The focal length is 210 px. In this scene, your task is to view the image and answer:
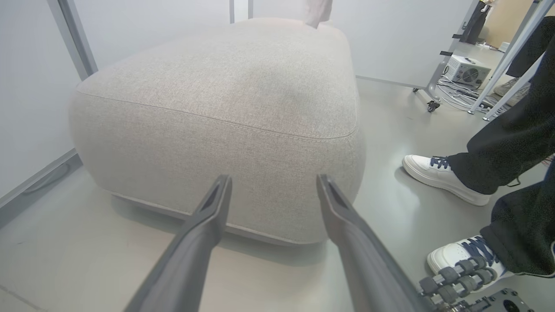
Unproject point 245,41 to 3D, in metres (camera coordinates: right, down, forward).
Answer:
(-0.072, -0.253, 0.497)

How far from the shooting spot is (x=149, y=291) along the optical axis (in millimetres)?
52

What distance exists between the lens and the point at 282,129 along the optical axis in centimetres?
29.3

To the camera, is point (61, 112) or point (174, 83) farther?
point (61, 112)

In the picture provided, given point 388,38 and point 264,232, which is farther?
point 388,38

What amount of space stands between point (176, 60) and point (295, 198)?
0.328 metres

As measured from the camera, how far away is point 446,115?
1.111 meters

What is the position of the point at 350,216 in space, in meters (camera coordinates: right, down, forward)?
(0.025, 0.023, 0.073)

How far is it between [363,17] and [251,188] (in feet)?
3.783

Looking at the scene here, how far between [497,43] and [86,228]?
3990 mm

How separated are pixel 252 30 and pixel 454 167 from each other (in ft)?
2.355

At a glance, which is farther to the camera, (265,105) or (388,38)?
(388,38)

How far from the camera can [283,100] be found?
0.318m

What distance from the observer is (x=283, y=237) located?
1.262ft

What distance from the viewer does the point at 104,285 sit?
0.399 metres

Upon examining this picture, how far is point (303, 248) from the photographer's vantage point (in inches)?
19.04

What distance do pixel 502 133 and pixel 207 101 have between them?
2.410ft

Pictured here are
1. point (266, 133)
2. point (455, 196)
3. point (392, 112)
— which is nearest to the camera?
point (266, 133)

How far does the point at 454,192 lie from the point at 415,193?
0.129 meters

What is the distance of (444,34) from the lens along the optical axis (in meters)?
1.004

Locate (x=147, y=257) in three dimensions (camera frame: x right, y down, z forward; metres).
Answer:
(-0.273, 0.229, 0.448)

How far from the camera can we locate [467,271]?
283mm

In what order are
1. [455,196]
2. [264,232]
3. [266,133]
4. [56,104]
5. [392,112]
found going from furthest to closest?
[392,112] > [455,196] > [56,104] > [264,232] > [266,133]
